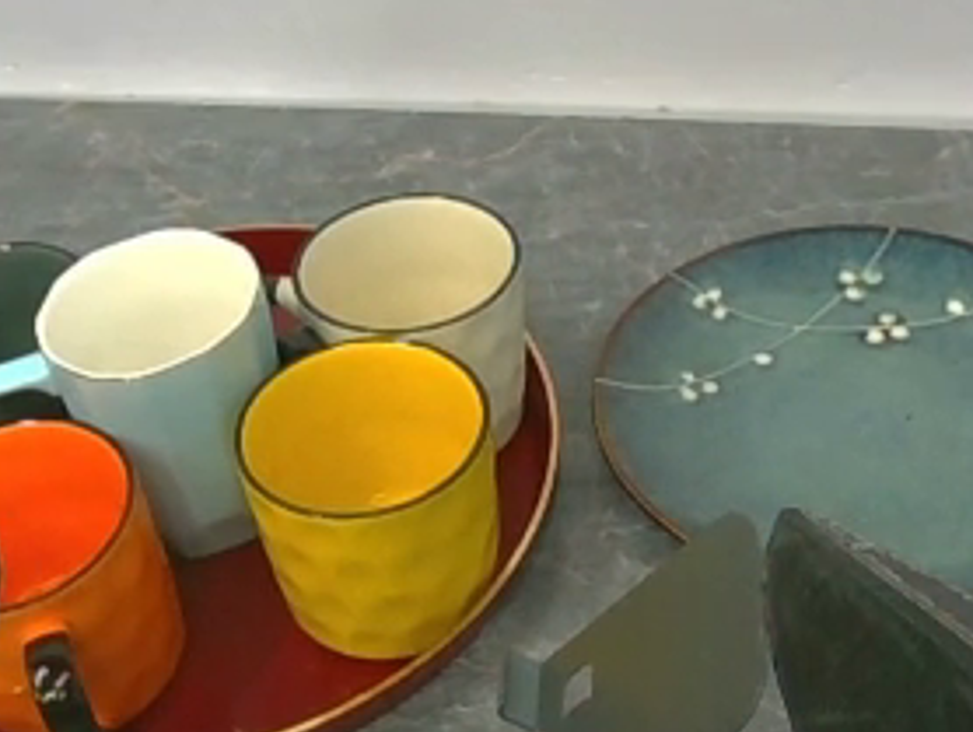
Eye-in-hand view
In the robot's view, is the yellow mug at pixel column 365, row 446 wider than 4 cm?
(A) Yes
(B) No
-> A
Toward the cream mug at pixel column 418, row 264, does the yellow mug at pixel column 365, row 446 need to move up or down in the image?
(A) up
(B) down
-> A
